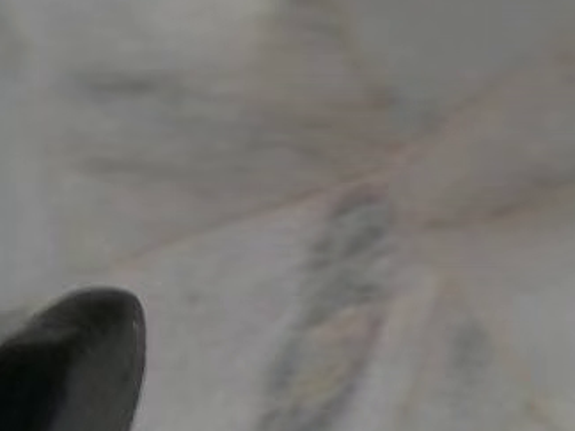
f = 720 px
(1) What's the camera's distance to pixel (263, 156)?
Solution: About 663 mm.
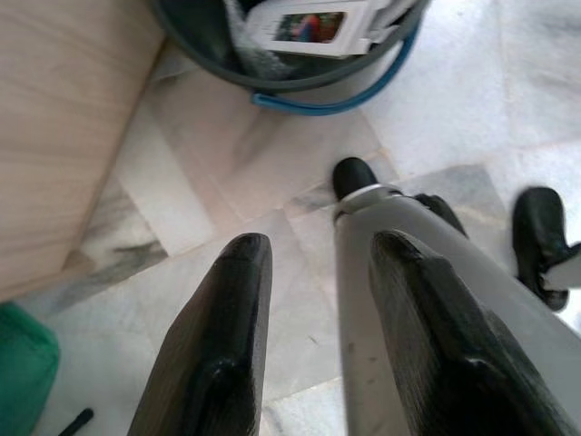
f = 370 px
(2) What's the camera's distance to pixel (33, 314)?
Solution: About 756 mm.
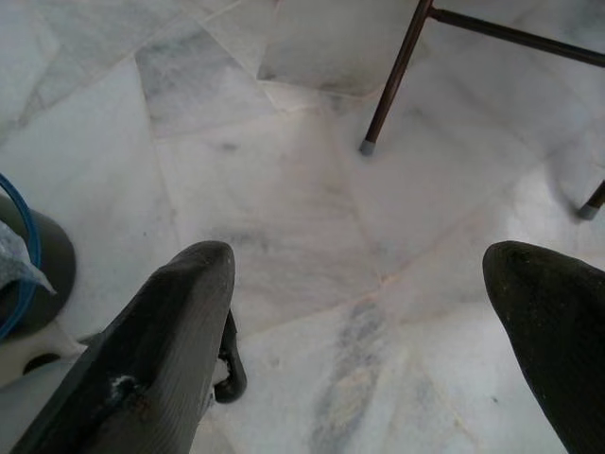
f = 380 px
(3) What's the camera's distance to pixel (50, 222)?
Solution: About 647 mm.
